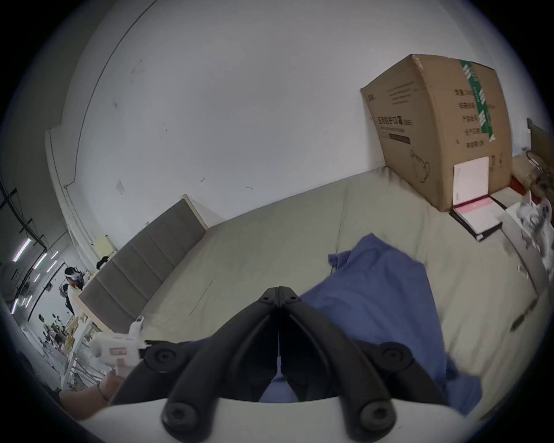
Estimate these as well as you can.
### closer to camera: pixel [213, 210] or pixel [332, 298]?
Pixel [332, 298]

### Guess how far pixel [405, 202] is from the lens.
Approx. 49.9 centimetres

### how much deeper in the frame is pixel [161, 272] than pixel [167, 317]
Approx. 36.2 centimetres

